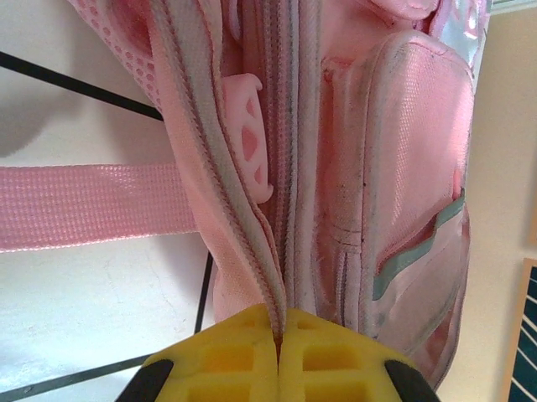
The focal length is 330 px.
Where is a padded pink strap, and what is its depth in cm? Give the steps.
Location: (54, 205)
Opposite edges: (96, 165), (98, 241)
Size in the image = sqrt((98 - 96)**2 + (241 - 165)**2) = 76 px
Real size ~ 2.5 cm
Distance from the camera = focal length * real size / size in the image = 330 * 2.5 / 76 = 10.9 cm
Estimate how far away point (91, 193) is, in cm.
10.7
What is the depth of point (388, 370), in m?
0.060
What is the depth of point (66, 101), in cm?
10.3
